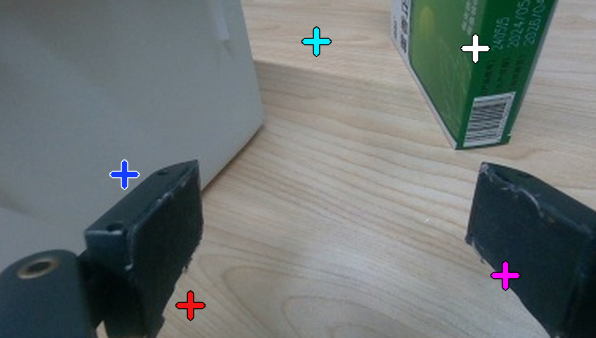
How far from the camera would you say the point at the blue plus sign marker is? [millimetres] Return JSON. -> {"result_mm": 136}
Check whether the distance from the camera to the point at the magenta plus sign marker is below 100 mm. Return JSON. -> {"result": true}
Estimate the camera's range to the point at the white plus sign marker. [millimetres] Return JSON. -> {"result_mm": 142}
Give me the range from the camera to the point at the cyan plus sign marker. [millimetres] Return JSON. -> {"result_mm": 293}
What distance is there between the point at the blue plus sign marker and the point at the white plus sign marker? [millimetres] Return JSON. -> {"result_mm": 152}
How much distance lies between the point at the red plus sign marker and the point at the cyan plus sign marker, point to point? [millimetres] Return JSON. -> {"result_mm": 232}
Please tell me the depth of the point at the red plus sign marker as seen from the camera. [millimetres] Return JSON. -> {"result_mm": 139}
